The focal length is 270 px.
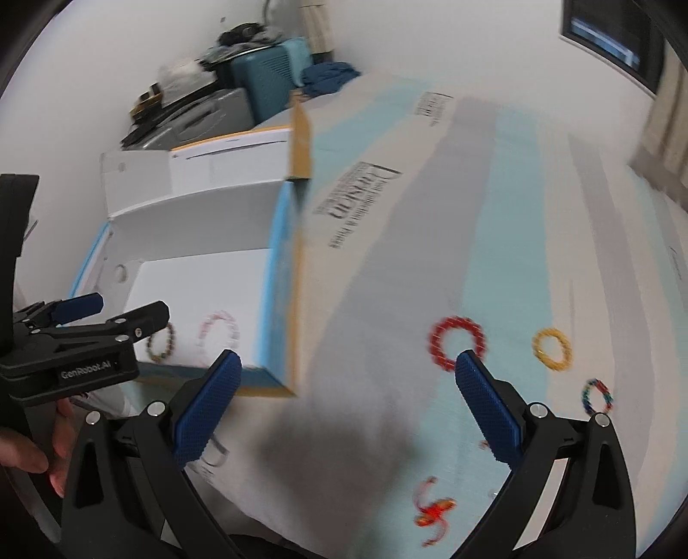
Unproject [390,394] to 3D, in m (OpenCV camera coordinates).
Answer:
(0.043, 0.125, 0.269)

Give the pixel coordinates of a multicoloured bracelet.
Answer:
(597, 396)

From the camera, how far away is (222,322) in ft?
1.059

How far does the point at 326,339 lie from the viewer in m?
0.311

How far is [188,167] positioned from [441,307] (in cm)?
58.7

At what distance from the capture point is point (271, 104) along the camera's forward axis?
32.21 inches

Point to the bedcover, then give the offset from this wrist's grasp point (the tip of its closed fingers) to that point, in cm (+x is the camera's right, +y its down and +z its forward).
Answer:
(495, 207), offset (28.2, -18.1, 32.3)

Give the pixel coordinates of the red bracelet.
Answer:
(457, 346)

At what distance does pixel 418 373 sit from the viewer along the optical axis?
28.1 cm

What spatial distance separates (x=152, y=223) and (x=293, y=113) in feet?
0.905

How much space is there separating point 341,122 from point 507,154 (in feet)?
1.623

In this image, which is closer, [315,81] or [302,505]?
[302,505]

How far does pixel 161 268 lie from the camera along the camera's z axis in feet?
1.257

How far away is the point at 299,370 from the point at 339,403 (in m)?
0.061

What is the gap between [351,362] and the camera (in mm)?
293

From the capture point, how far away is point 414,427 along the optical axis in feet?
0.811

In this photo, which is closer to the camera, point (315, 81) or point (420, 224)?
point (420, 224)

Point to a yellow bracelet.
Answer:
(551, 348)

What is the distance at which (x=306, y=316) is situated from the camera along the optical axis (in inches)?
13.00

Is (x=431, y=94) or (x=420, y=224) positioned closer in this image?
(x=420, y=224)

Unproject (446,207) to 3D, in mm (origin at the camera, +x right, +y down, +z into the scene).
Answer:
(176, -135, 451)
